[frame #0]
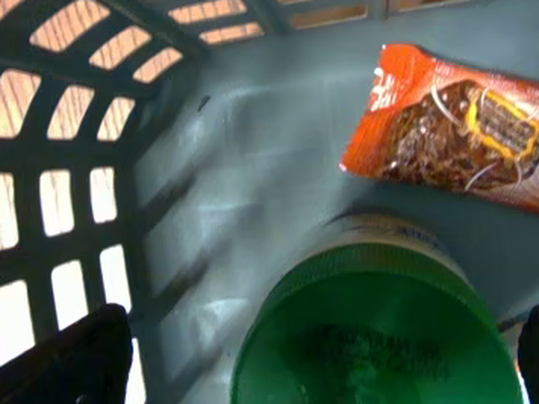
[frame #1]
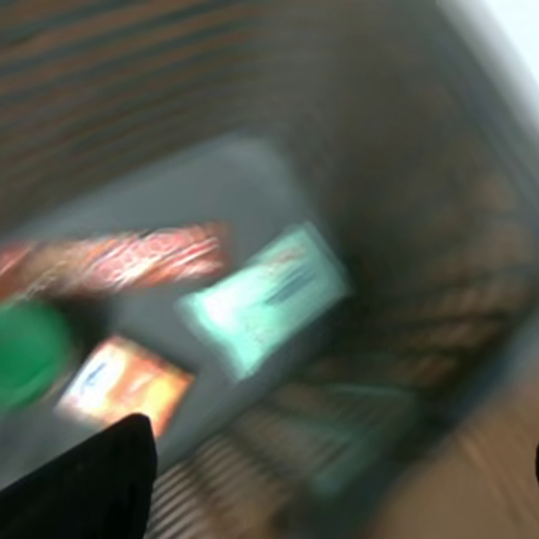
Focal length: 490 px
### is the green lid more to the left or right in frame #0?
Right

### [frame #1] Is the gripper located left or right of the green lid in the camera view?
Right

